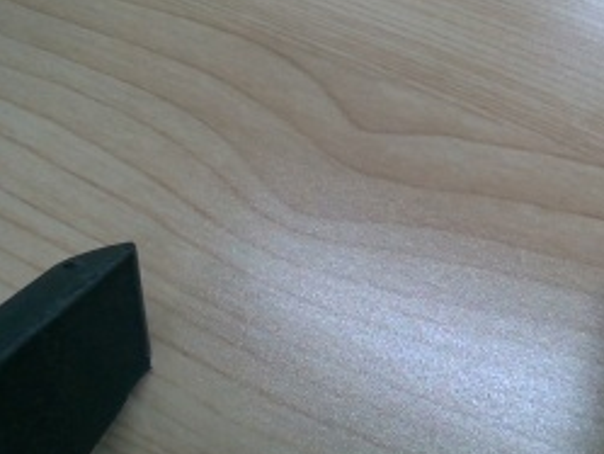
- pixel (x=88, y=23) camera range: 142 millimetres
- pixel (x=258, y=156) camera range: 119 millimetres
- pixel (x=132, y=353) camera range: 84 millimetres
